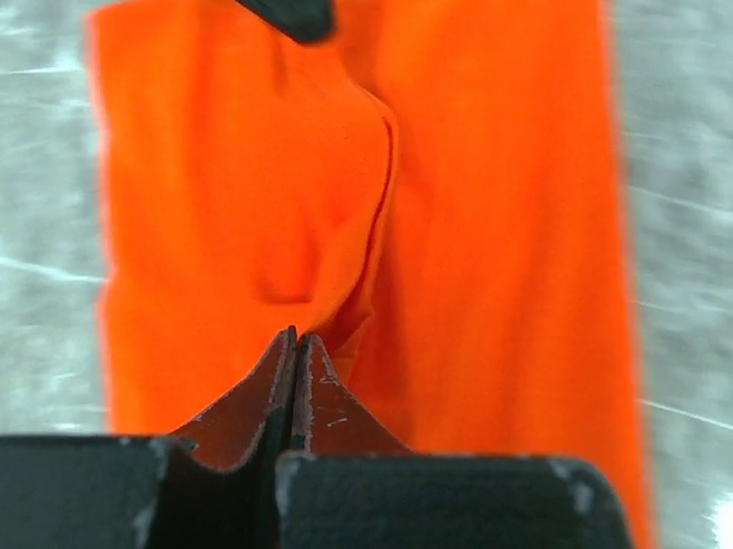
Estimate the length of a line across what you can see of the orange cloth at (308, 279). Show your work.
Actual size ~ 23.0 cm
Opposite edges: (103, 297), (624, 253)
Apparent size = sqrt((624 - 103)**2 + (297 - 253)**2) = 523 px
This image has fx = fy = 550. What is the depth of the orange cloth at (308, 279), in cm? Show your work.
Distance from the camera = focal length * actual size / apparent size = 550 * 23.0 / 523 = 24.2 cm
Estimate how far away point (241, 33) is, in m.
0.270
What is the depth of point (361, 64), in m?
0.247
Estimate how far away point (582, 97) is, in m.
0.219
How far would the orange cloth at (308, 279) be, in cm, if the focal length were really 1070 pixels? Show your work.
Distance from the camera = focal length * actual size / apparent size = 1070 * 23.0 / 523 = 47.1 cm
